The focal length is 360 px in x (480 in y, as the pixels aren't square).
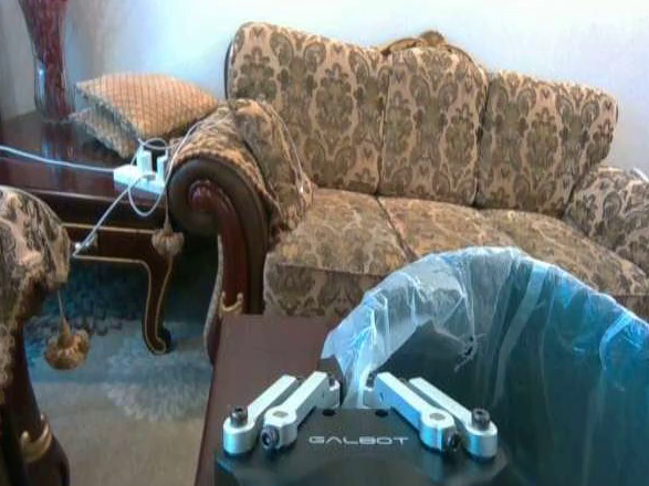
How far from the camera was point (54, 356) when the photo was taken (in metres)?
0.888

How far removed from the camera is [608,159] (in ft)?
7.416

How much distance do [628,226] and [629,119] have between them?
955 mm

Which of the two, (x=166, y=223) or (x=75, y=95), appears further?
(x=75, y=95)

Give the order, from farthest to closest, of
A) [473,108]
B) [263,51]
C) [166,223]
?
1. [473,108]
2. [263,51]
3. [166,223]

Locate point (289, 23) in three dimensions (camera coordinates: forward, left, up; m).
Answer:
(1.810, 0.180, 0.829)

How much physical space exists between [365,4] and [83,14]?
1358mm

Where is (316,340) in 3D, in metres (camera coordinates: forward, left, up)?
(0.824, 0.019, -0.168)

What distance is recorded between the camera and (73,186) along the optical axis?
1225mm

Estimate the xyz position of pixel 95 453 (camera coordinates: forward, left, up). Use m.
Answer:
(1.094, 0.706, -0.487)

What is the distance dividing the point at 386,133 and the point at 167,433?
1310 mm

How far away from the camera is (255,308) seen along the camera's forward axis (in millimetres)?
1266

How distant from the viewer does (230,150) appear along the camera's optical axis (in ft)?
3.868

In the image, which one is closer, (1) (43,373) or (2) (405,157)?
(1) (43,373)

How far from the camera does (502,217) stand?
1.744 meters

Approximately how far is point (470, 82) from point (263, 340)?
1482mm

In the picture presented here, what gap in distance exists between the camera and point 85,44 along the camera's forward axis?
5.684ft

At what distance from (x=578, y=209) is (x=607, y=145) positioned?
0.310 meters

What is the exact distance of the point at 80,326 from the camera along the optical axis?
1.435 m

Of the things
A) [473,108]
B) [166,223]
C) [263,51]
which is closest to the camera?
[166,223]

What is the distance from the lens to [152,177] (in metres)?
1.247

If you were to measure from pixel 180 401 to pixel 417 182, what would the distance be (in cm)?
126.0

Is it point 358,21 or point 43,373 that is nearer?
point 43,373
